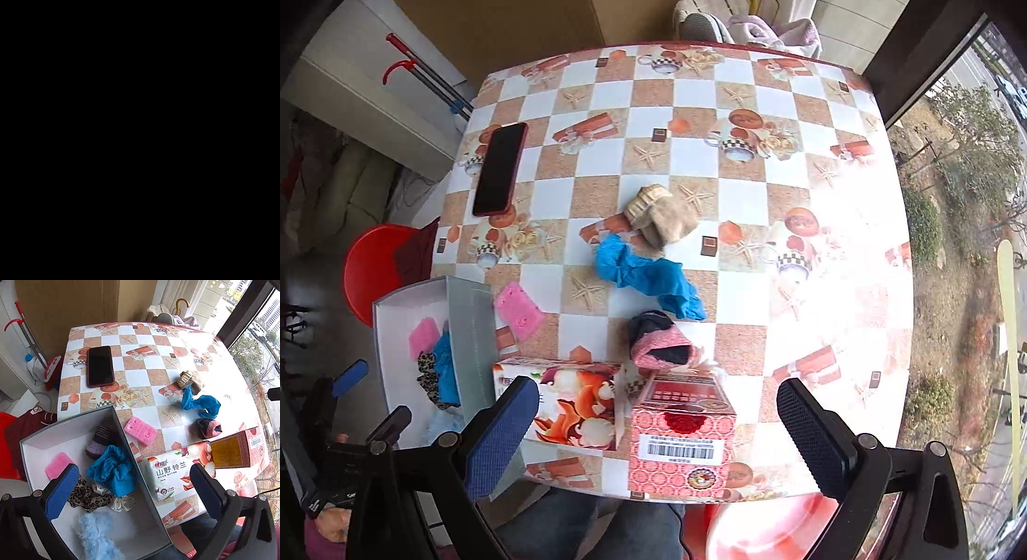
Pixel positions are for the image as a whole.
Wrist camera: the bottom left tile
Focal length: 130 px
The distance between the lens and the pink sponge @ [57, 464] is 0.238 m.
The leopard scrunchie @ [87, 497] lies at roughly 0.209 m from the camera.
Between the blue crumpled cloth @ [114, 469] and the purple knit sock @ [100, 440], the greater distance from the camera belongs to the purple knit sock.
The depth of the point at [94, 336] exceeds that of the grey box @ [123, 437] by 0.175 m.
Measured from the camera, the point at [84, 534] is 0.166 m away.
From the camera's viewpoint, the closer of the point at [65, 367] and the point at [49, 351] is the point at [65, 367].
